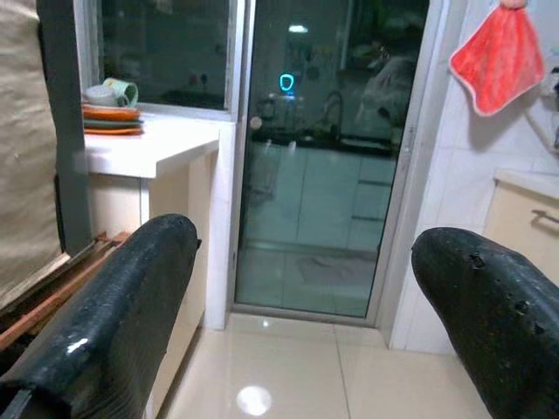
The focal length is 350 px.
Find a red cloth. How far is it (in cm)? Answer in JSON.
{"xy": [503, 57], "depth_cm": 84.0}
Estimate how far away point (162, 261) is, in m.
0.076
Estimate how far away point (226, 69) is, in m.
1.114
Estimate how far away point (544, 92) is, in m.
0.851
